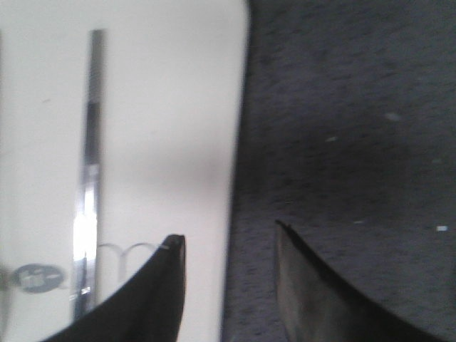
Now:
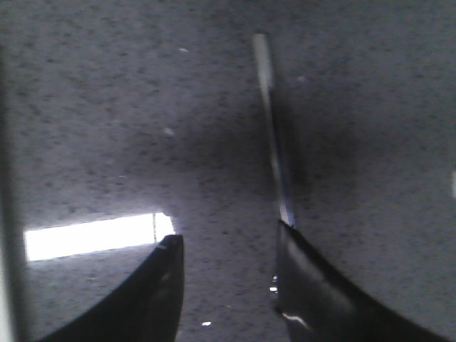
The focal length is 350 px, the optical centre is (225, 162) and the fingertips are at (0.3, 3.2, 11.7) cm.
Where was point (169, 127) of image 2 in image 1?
[395, 113]
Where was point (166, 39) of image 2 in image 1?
[411, 22]
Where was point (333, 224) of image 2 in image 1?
out of view
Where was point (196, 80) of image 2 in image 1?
[432, 68]
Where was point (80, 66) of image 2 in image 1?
[323, 40]
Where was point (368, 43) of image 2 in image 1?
out of view
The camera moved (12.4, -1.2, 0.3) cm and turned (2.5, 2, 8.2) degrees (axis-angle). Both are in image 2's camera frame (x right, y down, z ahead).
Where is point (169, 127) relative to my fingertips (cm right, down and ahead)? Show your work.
In image 1: (395, 113)
Lens distortion: small
Corrected for the turn = (395, 113) rotated by (-2.5, -2, -8.2) degrees = (372, 107)
Disparity in x = 372 − 169 = 203 px
Pixels from centre = 372 − 225 = 147 px
Depth = (focal length × move right − pixels from centre × move ahead) ÷ disparity = (350 × 12.4 − 147 × 0.3) ÷ 203 = (4340 − 44.1) ÷ 203 = 4295.9 ÷ 203 = 21.2 cm
Right of the camera = (x − centre x) × depth ÷ focal length = (169 − 225) × 21.2 ÷ 350 = -3.4 cm
Down from the camera = (y − centre y) × depth ÷ focal length = (127 − 162) × 21.2 ÷ 350 = -2.1 cm
From the fingertips = (right, down, depth) − fingertips = (-3.4, -2.1, 21.2) − (0.3, 3.2, 11.7) = (-3.7, -5.3, 9.5) cm
Between the fingers? no
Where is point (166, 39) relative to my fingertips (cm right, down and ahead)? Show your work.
In image 1: (411, 22)
Lens distortion: small
Corrected for the turn = (411, 22) rotated by (-2.5, -2, -8.2) degrees = (373, 18)
Disparity in x = 373 − 166 = 207 px
Pixels from centre = 373 − 225 = 148 px
Depth = (focal length × move right − pixels from centre × move ahead) ÷ disparity = (350 × 12.4 − 148 × 0.3) ÷ 207 = (4340 − 44.4) ÷ 207 = 4295.6 ÷ 207 = 20.8 cm
Right of the camera = (x − centre x) × depth ÷ focal length = (166 − 225) × 20.8 ÷ 350 = -3.5 cm
Down from the camera = (y − centre y) × depth ÷ focal length = (39 − 162) × 20.8 ÷ 350 = -7.3 cm
From the fingertips = (right, down, depth) − fingertips = (-3.5, -7.3, 20.8) − (0.3, 3.2, 11.7) = (-3.8, -10.5, 9.1) cm
Between the fingers? no
